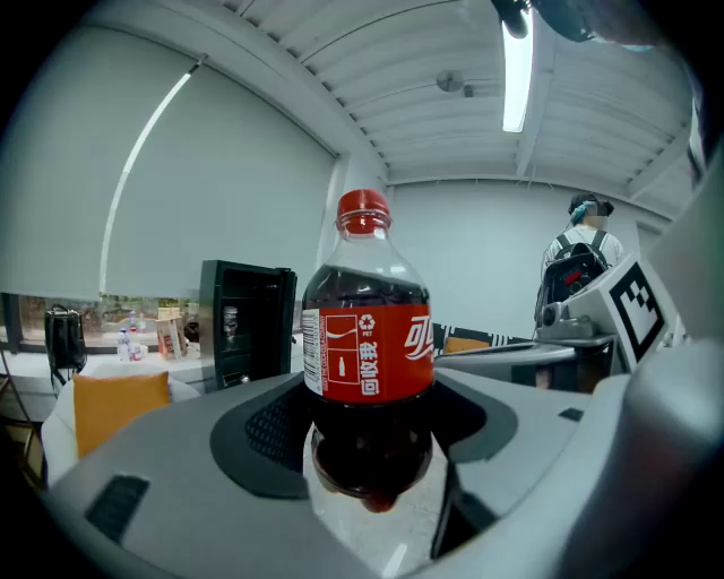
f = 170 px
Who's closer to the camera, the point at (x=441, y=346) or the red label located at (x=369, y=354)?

the red label located at (x=369, y=354)

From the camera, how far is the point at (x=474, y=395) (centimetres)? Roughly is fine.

~7 cm

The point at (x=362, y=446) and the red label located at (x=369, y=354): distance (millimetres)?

~54 mm

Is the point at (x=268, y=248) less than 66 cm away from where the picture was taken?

nope

